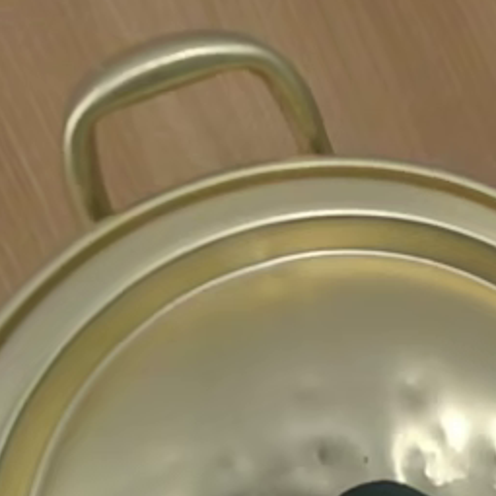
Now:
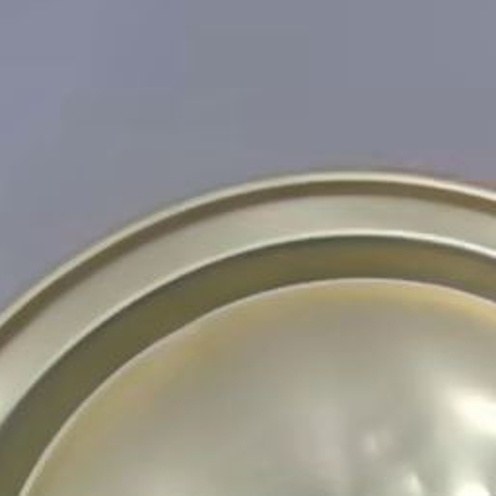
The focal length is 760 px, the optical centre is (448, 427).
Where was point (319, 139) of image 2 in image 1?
out of view
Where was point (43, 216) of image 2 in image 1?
out of view
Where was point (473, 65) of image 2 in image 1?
out of view
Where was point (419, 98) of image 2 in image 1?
out of view
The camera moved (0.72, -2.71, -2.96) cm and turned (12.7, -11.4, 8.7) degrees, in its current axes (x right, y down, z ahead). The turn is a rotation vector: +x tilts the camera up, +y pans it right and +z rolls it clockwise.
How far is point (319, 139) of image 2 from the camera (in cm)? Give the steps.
Match in image 1: out of view, so can't triangulate
Estimated depth ≈ 34.4 cm
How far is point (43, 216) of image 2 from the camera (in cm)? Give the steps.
Match in image 1: out of view, so can't triangulate
Estimated depth ≈ 33.3 cm
